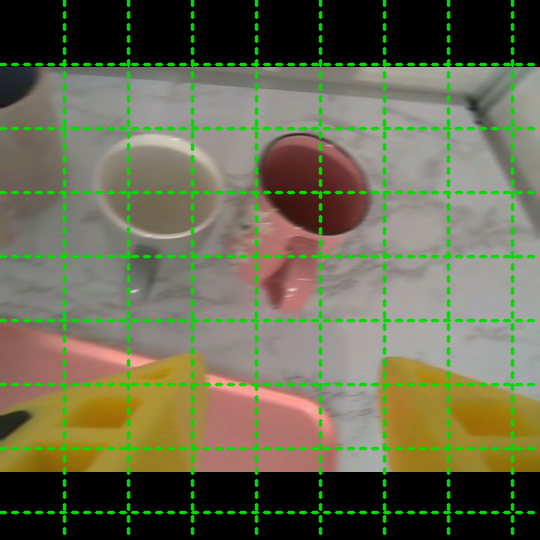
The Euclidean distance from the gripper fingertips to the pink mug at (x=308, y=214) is 25.1 centimeters.
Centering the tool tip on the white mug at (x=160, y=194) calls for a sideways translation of 10.1 centimeters to the left.
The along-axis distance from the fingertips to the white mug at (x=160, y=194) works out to 20.7 centimeters.
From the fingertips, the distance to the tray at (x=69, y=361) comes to 24.9 centimeters.
